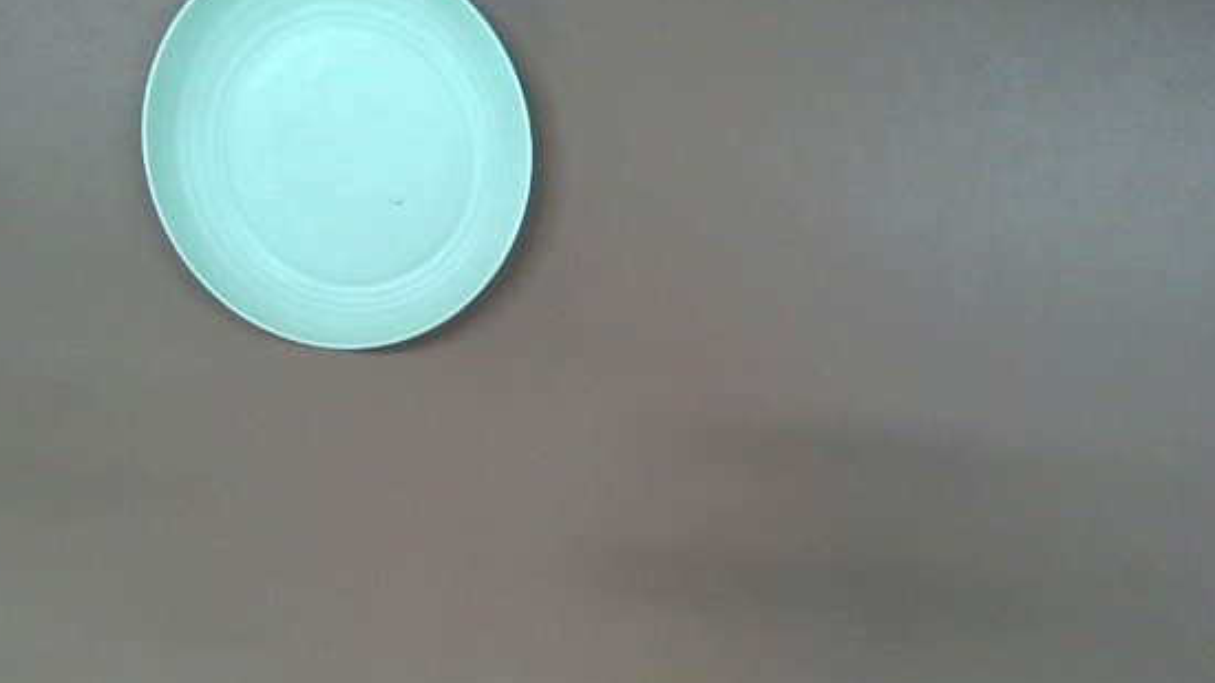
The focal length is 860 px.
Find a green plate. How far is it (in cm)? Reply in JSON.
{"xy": [334, 142], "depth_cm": 50.6}
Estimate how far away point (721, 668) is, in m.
0.605
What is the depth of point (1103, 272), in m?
0.531
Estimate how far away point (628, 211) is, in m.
0.522
